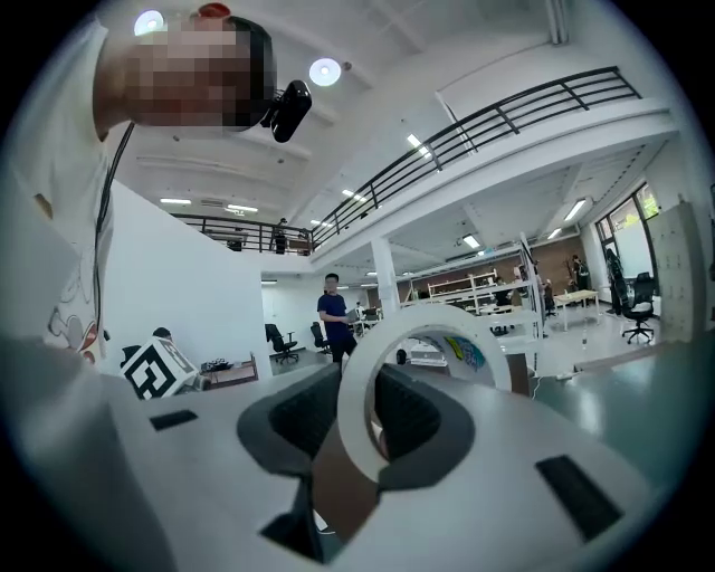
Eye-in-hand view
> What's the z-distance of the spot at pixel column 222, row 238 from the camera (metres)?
The spot at pixel column 222, row 238 is at a depth of 3.612 metres.
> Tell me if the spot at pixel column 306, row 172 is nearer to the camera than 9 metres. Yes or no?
yes
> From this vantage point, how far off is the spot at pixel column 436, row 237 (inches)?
In camera coordinates, the spot at pixel column 436, row 237 has a depth of 164.6 inches.
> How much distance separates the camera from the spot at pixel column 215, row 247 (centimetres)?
Measured from the camera, the spot at pixel column 215, row 247 is 199.0 centimetres away.
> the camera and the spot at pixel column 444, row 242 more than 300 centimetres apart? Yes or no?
yes
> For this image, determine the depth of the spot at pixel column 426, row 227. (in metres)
Seen from the camera, the spot at pixel column 426, row 227 lies at a depth of 3.575 metres.
